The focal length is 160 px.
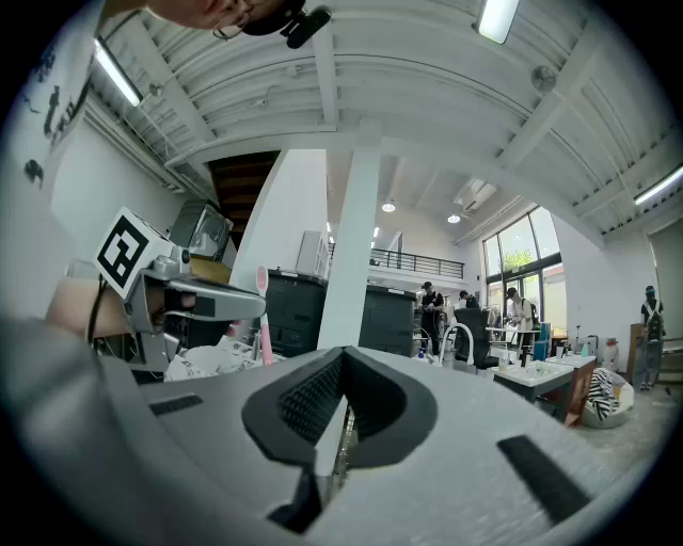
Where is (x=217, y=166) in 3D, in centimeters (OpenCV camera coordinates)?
(-195.4, -156.5, 185.2)

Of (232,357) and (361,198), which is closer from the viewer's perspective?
(232,357)

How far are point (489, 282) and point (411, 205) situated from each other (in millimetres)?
4686

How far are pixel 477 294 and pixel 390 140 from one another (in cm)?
685.5

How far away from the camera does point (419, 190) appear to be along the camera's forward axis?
19.224 feet

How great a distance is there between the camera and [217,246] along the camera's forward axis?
1766 mm

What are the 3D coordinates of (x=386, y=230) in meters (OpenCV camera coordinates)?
(2.009, -1.718, 7.188)

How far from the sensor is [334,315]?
2.800 feet

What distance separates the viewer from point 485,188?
4.029 metres

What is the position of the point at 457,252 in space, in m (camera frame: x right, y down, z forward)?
(5.323, -0.733, 6.575)

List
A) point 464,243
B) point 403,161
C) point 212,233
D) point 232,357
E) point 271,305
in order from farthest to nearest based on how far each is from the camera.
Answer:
1. point 464,243
2. point 403,161
3. point 212,233
4. point 271,305
5. point 232,357

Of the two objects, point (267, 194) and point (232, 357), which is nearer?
point (232, 357)

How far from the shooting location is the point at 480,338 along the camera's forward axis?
1.292 metres

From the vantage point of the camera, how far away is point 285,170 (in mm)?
1569

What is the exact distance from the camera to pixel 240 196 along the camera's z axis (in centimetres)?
227.0

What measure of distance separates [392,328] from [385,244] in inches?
266.70

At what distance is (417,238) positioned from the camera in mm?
6929

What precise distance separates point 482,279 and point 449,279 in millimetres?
1363

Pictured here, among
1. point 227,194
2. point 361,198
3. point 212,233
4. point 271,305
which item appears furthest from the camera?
point 227,194

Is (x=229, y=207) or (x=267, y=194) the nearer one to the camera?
(x=267, y=194)

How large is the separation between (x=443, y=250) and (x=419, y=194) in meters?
2.728

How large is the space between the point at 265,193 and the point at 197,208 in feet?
3.252

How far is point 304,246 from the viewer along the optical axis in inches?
98.05
